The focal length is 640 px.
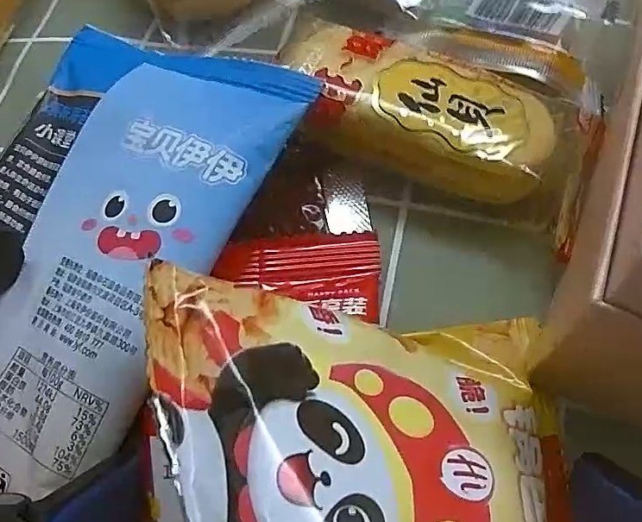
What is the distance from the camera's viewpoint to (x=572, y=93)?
7.02 inches

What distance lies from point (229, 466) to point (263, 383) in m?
0.016

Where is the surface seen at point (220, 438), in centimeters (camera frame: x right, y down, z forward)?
(-1.7, 2.9, 10.3)

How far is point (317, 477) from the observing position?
0.103 metres

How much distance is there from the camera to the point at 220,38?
0.705 ft

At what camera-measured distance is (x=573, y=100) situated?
0.177m

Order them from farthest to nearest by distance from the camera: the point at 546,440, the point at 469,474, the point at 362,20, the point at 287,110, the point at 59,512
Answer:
the point at 362,20 → the point at 287,110 → the point at 546,440 → the point at 469,474 → the point at 59,512

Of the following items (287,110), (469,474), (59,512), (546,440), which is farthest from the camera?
(287,110)

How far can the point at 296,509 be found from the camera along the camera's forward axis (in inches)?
3.93

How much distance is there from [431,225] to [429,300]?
0.075ft

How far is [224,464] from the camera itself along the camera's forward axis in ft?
0.333

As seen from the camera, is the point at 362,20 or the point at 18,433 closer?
the point at 18,433

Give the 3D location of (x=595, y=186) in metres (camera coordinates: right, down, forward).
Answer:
(0.071, -0.020, 0.157)

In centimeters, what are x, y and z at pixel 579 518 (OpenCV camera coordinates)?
(5.2, 5.1, 11.4)

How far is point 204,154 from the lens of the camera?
0.538 feet

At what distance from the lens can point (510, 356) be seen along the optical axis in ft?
0.490

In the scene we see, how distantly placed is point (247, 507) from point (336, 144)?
0.111 m

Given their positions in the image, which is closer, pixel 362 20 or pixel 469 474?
pixel 469 474

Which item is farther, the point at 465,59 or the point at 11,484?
the point at 465,59

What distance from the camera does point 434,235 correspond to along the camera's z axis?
0.585 ft

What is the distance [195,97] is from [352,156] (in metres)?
0.048

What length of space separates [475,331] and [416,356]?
3.2 cm

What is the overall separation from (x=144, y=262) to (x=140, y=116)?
0.142ft
